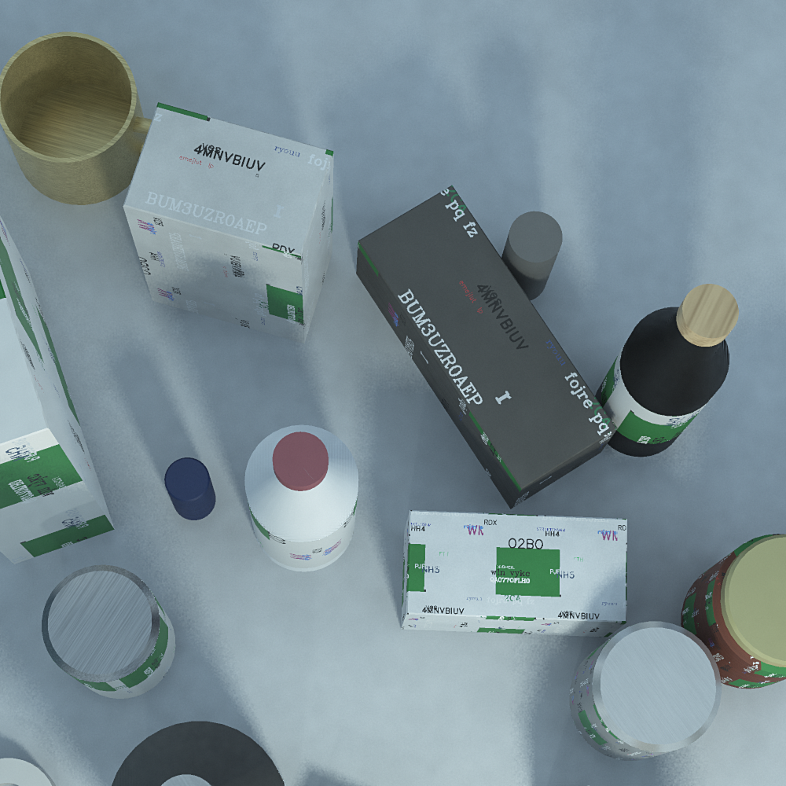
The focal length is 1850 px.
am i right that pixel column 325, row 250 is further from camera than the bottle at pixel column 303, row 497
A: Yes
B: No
A
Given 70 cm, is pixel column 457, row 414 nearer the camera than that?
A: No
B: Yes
A
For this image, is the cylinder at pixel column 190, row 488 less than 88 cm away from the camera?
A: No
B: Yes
A
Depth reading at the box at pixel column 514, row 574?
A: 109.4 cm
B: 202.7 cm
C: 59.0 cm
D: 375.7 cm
A
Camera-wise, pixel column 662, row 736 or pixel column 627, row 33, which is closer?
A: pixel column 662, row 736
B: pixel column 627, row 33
A
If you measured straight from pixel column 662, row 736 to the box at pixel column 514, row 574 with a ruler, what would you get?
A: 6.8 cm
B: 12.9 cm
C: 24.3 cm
B
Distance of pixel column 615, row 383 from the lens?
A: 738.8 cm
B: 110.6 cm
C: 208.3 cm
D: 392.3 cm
B
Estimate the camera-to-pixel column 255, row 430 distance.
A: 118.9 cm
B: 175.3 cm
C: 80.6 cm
A
